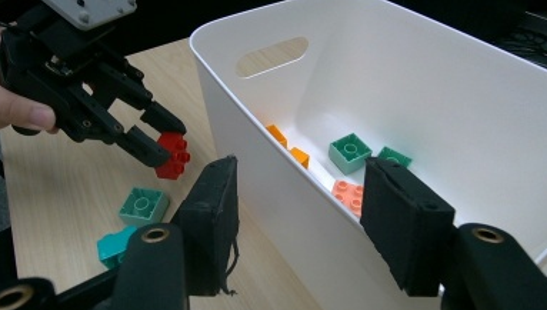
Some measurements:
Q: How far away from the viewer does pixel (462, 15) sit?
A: roughly 142.0 cm
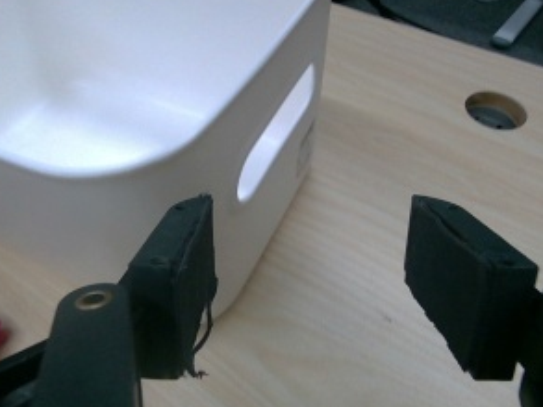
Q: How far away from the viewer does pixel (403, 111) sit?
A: roughly 33.8 cm
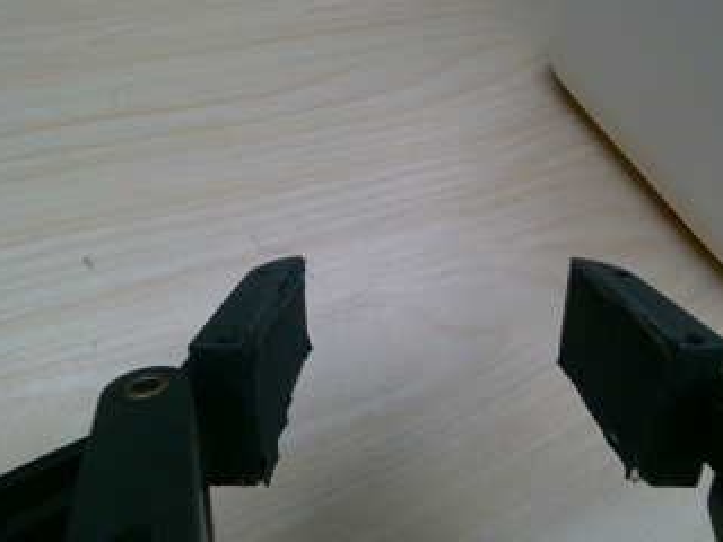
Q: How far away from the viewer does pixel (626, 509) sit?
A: roughly 12.7 cm
